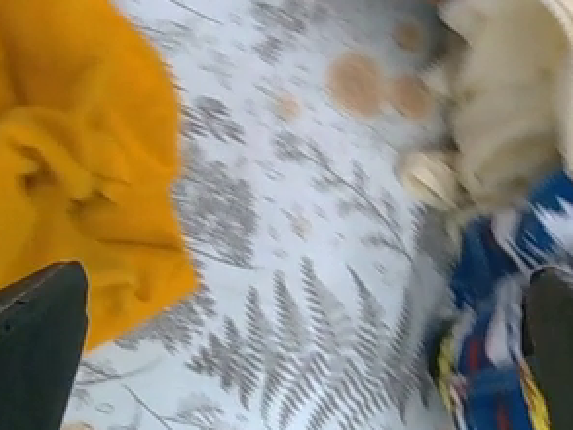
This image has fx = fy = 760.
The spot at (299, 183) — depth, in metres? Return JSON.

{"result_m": 0.424}

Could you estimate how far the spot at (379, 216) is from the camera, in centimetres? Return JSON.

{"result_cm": 45.0}

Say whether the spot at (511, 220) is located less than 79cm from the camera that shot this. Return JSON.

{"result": true}

